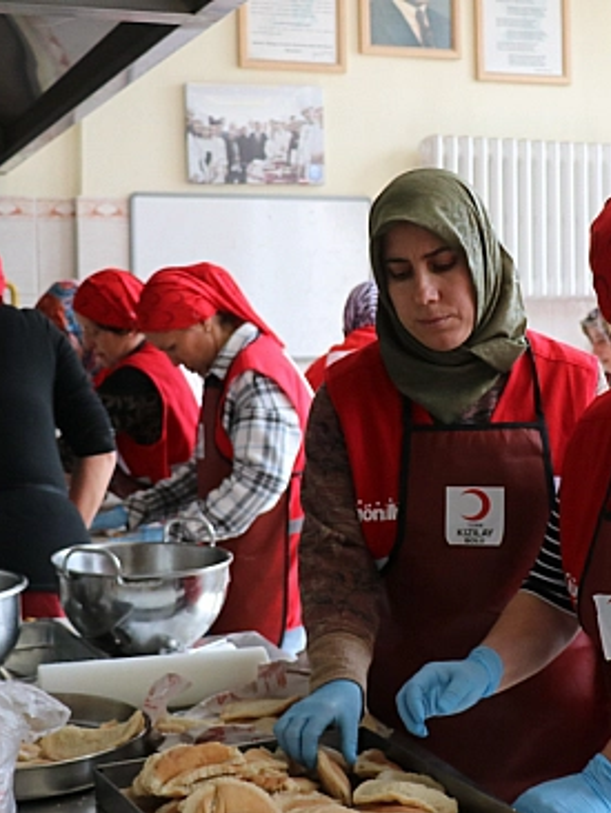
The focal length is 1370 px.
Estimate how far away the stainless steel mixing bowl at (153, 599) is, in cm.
231.6
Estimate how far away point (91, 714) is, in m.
1.728
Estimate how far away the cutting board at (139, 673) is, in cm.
213.9
